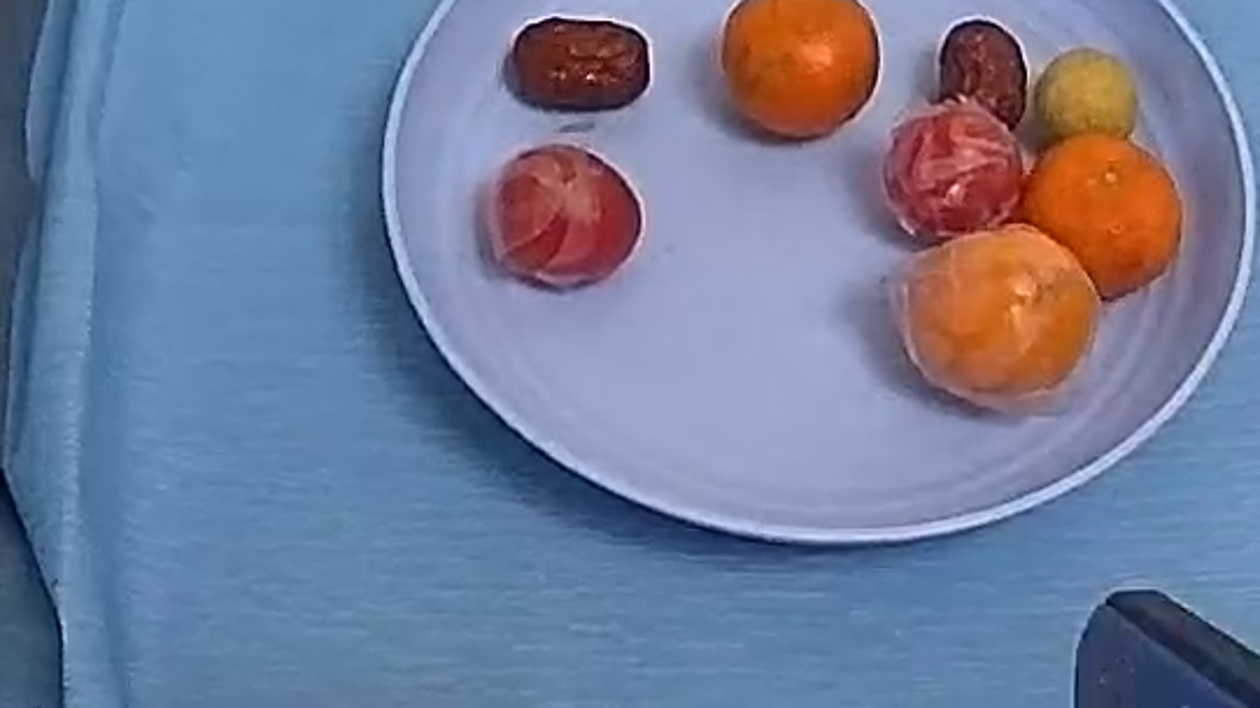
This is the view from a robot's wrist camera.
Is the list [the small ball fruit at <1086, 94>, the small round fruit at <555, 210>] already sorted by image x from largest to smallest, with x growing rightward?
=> Yes.
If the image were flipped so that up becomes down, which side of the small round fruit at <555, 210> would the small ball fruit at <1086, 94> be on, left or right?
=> Right.
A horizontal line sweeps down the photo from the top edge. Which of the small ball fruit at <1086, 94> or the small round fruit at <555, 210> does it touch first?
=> The small ball fruit.
